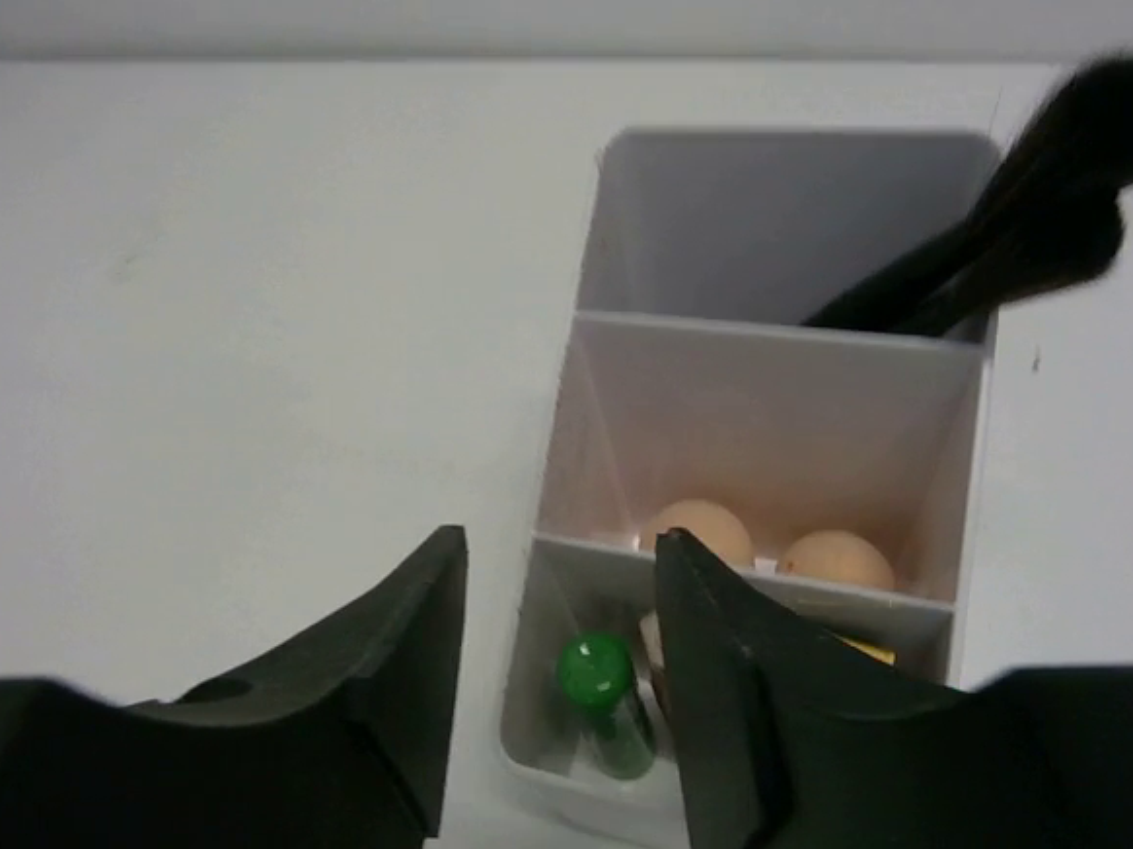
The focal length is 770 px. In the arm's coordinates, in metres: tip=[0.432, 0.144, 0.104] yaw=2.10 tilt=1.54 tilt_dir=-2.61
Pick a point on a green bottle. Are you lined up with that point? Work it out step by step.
Green bottle: pixel (594, 672)
Spot straight below the gripper: (599, 641)
Gap right in the image ≈ -0.001 m
Gap up in the image ≈ -0.008 m
Image right, in the arm's axes = (cos(yaw), sin(yaw)) = (cos(2.10), sin(2.10)) = (-0.505, 0.863)
Image up, in the arm's axes = (-sin(yaw), cos(yaw)) = (-0.863, -0.505)
Move = gap right * image right + gap up * image up = -0.001 * (-0.505, 0.863) + (-0.008) * (-0.863, -0.505) = (0.007, 0.003) m
New position = tip + move = (0.432, 0.144) + (0.007, 0.003) = (0.439, 0.147) m
Distance to move = sqrt(0.007^2 + 0.003^2) = 0.008 m
Lined up (within 0.02 m)? 0.008 < 0.02, so yes
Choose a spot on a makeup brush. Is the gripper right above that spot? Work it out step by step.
Makeup brush: pixel (1058, 248)
Spot straight below the gripper: (599, 641)
Gap right in the image ≈ 0.097 m
Gap up in the image ≈ 0.034 m
Image right, in the arm's axes = (cos(yaw), sin(yaw)) = (cos(2.10), sin(2.10)) = (-0.505, 0.863)
Image up, in the arm's axes = (-sin(yaw), cos(yaw)) = (-0.863, -0.505)
Move = gap right * image right + gap up * image up = 0.097 * (-0.505, 0.863) + 0.034 * (-0.863, -0.505) = (-0.078, 0.067) m
New position = tip + move = (0.432, 0.144) + (-0.078, 0.067) = (0.354, 0.211) m
Distance to move = sqrt((-0.078)^2 + 0.067^2) = 0.103 m
Lined up (within 0.02 m)? 0.103 >= 0.02, so no
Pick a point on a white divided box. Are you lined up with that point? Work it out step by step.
White divided box: pixel (694, 388)
Spot straight below the gripper: (599, 641)
Gap right in the image ≈ 0.030 m
Gap up in the image ≈ 0.058 m
Image right, in the arm's axes = (cos(yaw), sin(yaw)) = (cos(2.10), sin(2.10)) = (-0.505, 0.863)
Image up, in the arm's axes = (-sin(yaw), cos(yaw)) = (-0.863, -0.505)
Move = gap right * image right + gap up * image up = 0.030 * (-0.505, 0.863) + 0.058 * (-0.863, -0.505) = (-0.065, -0.003) m
New position = tip + move = (0.432, 0.144) + (-0.065, -0.003) = (0.367, 0.141) m
Distance to move = sqrt((-0.065)^2 + (-0.003)^2) = 0.065 m
Lined up (within 0.02 m)? 0.065 >= 0.02, so no
